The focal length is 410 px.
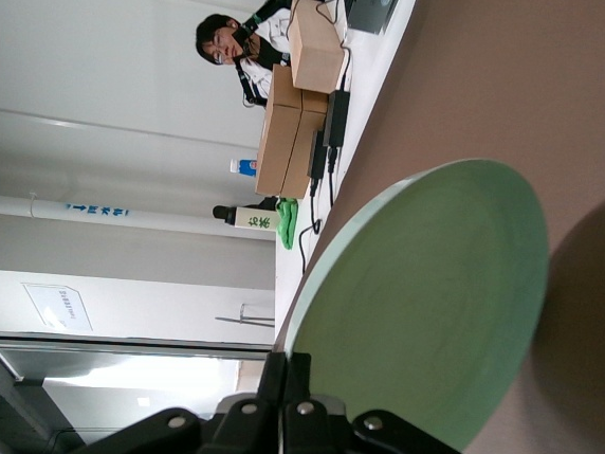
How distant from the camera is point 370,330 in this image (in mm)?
180

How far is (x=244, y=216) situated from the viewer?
130.6 centimetres

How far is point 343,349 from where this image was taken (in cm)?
17.6

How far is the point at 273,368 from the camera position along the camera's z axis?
0.479ft

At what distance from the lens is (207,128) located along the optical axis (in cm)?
242.0

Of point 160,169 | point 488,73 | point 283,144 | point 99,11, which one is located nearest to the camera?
point 488,73

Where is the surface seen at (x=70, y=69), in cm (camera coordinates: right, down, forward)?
(-123.9, -84.2, 219.3)

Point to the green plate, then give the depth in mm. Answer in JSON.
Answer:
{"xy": [426, 303], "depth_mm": 188}

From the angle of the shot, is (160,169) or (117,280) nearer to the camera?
(117,280)

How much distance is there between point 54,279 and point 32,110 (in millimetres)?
971

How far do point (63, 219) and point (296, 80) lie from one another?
2.188m

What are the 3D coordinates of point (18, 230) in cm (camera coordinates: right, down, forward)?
(-171.2, 1.9, 249.6)

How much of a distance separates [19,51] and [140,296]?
4.797ft

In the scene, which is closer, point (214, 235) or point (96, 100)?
point (96, 100)

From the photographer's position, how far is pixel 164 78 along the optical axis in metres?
2.232

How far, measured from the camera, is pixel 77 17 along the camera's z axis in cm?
203.3

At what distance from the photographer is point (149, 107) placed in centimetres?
233.0

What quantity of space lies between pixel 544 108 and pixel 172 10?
2.168m
